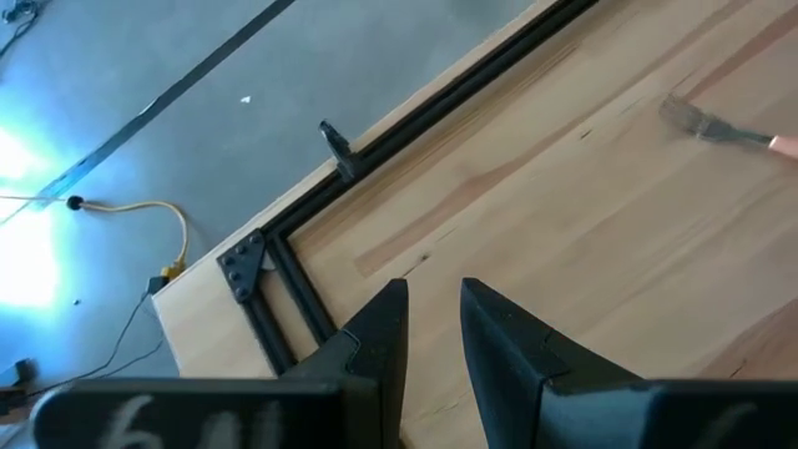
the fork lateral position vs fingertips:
Right by 26.8 cm.
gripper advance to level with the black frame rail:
30.5 cm.
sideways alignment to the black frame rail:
Left by 16.3 cm.
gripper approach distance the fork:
28.2 cm.
